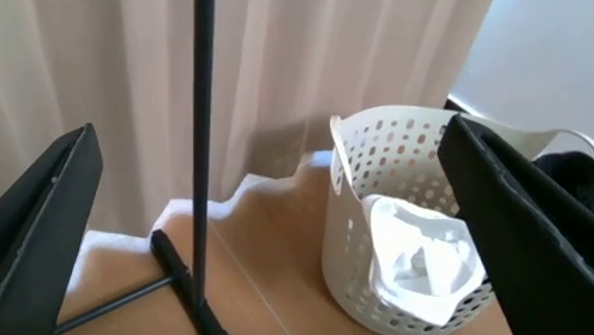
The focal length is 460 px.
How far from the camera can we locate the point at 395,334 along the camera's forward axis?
93.8 centimetres

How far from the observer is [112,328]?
0.88 metres

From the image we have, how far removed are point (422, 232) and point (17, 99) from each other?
641mm

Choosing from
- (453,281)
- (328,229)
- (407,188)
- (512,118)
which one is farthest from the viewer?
(512,118)

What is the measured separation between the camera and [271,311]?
973mm

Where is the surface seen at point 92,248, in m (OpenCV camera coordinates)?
(-0.457, 0.180, 0.995)

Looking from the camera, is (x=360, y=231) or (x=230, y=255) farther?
(x=230, y=255)

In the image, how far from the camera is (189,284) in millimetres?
945

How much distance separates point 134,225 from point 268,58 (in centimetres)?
46.1

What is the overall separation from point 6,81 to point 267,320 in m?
0.66

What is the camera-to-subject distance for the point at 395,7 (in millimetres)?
1081

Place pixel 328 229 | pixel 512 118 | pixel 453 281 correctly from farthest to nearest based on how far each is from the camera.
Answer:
1. pixel 512 118
2. pixel 328 229
3. pixel 453 281

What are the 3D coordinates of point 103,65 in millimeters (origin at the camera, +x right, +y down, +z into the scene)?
(-308, -163, 705)

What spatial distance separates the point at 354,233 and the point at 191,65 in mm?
425

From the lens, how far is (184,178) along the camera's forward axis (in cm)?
105.8

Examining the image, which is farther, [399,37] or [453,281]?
[399,37]

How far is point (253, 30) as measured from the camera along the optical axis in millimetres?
850

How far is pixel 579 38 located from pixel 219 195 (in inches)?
36.23

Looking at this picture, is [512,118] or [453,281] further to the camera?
[512,118]

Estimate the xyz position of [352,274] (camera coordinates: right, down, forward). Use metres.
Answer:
(0.098, 0.196, 0.879)

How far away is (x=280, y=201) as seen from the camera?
1.21m

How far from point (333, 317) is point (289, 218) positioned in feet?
0.91

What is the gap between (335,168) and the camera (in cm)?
85.2
